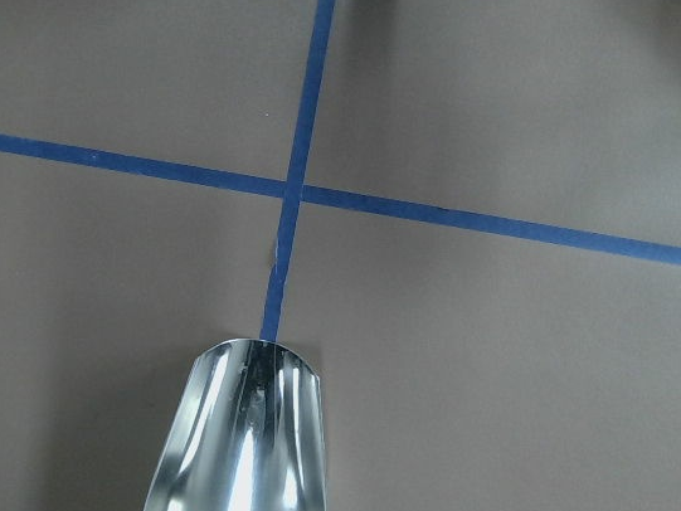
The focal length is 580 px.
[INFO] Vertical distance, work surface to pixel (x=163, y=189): 0.000 m.
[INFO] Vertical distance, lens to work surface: 0.341 m.
